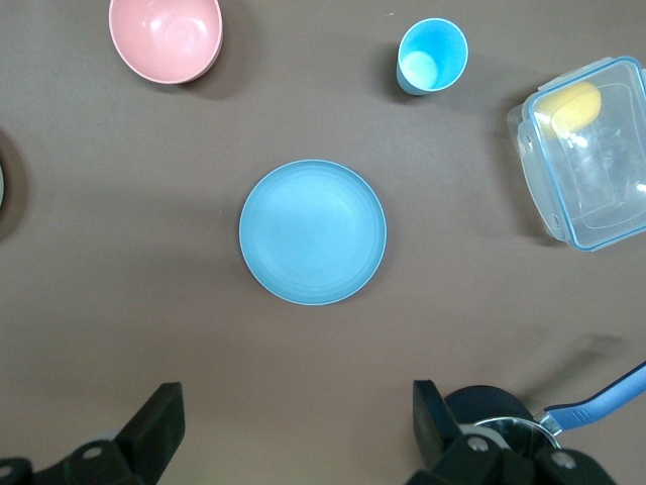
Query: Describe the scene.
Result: Several kitchen items are spread out on a plain grey-brown surface, including a round plate, a bowl, a cup and a clear container with something yellow inside. A pan-like item with a blue handle is at the lower right, partly hidden by a black gripper jaw. Another black jaw reaches in at the lower left.
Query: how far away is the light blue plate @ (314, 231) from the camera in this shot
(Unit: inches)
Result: 21.4 in.
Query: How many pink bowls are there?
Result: There is one pink bowl.
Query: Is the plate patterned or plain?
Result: The plate is plain, with no printed pattern.
